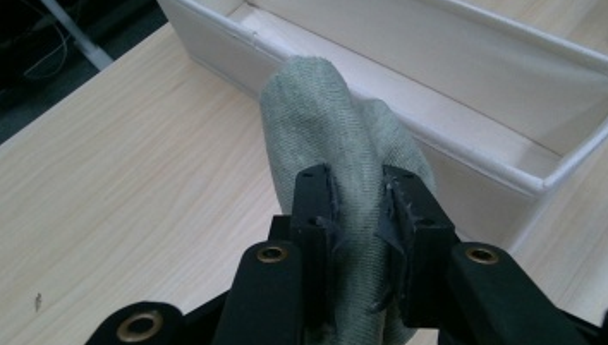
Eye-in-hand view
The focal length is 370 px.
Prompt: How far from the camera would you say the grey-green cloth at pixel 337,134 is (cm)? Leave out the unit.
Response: 11.5

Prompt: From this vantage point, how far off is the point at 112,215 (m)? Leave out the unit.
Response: 0.356

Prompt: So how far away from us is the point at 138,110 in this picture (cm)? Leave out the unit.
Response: 42.5

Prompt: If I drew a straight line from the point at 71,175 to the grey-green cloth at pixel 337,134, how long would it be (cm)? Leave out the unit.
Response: 37.6

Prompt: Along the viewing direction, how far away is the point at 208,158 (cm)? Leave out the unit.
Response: 36.6

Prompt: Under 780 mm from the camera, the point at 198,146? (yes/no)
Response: yes

